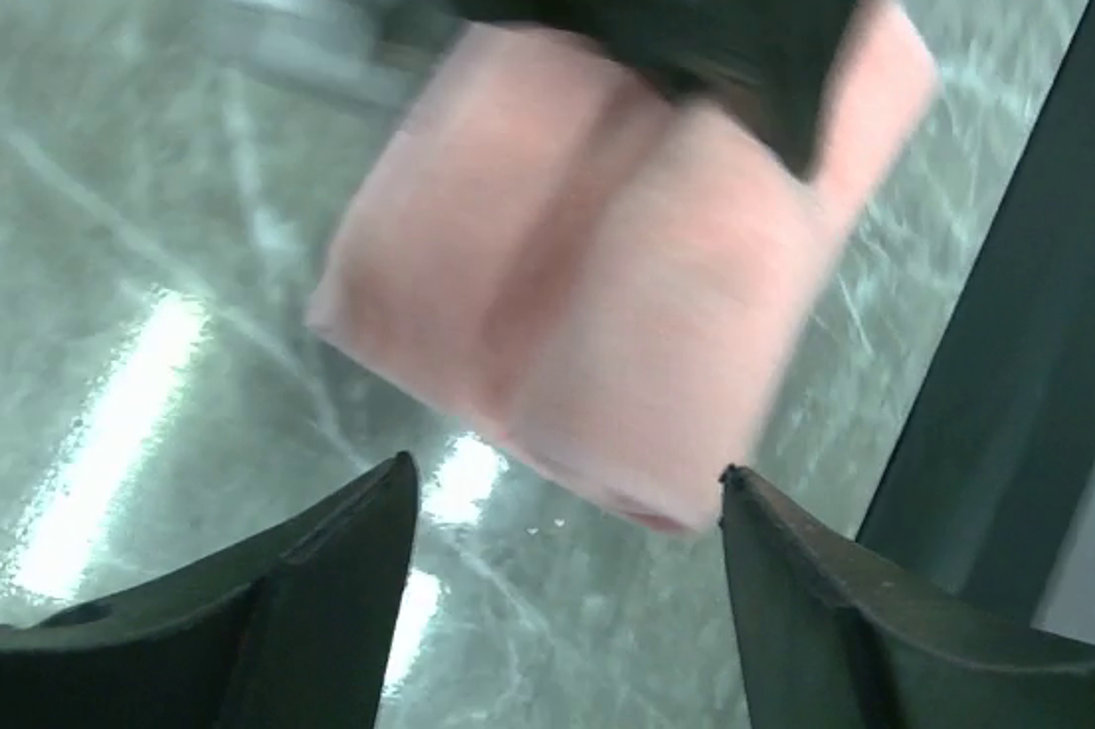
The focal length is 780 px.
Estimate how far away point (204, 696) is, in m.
0.071
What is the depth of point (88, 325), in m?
0.229
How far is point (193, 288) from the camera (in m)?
0.238
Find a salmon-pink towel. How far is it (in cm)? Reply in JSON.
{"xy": [638, 264], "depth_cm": 21.8}
